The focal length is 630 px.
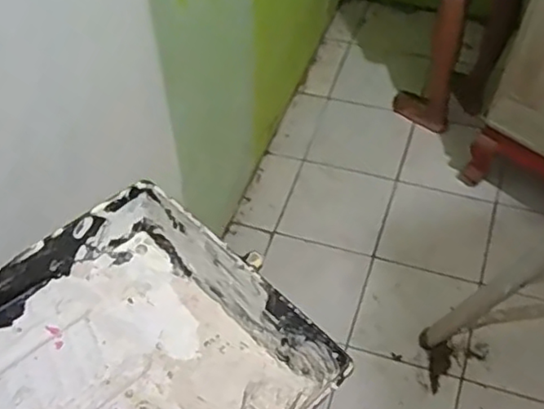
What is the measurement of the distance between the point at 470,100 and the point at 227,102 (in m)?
1.099

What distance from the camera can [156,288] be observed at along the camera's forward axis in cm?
65.7

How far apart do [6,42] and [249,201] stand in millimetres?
1307

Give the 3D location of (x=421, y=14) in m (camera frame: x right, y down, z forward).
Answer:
(0.574, -0.723, 2.613)

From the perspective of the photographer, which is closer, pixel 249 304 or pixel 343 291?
pixel 249 304

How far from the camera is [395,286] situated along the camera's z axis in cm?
176.7

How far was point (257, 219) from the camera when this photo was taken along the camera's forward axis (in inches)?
77.34

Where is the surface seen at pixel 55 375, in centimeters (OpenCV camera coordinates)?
(-19.6, 15.5, 54.5)

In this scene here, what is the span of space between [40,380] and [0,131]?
1.200ft

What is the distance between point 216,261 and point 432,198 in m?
1.445

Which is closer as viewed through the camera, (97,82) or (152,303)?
(152,303)

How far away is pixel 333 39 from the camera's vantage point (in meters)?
2.512

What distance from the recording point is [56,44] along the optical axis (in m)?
0.838

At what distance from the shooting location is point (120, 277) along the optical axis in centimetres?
65.4

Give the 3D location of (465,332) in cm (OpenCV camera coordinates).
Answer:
(50.5, 33.9, 164.8)

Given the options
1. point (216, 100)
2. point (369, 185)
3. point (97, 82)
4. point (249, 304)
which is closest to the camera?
point (249, 304)

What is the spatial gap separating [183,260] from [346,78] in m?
1.807

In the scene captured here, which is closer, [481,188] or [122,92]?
[122,92]

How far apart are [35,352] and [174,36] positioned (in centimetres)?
81.5

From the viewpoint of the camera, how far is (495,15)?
6.551ft

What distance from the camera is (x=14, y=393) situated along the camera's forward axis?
20.85 inches

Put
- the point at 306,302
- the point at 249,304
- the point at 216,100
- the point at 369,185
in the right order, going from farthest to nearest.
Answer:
the point at 369,185 → the point at 306,302 → the point at 216,100 → the point at 249,304

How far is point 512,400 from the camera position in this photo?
154.8 cm
